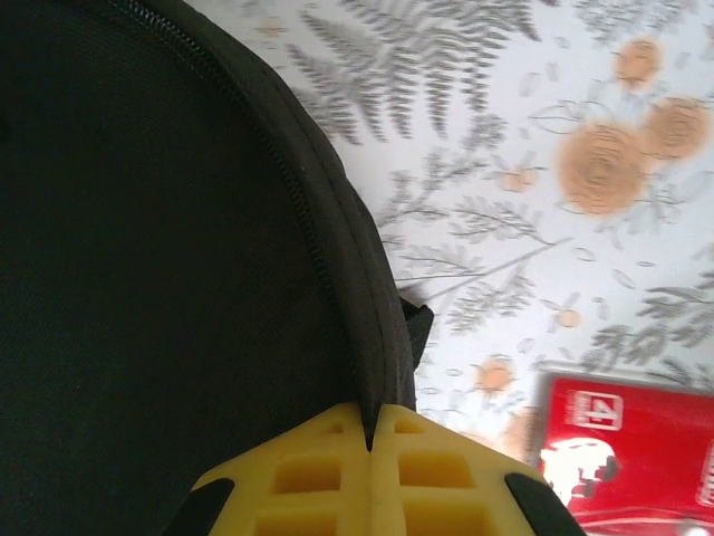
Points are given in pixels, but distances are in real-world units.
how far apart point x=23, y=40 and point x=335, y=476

16.6 cm.

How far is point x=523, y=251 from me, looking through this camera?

22.4 cm.

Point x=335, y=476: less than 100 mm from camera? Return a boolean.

True

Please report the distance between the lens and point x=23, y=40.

14.1 cm.

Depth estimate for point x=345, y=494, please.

6.1 cm.

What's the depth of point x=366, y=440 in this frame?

7.5 cm.

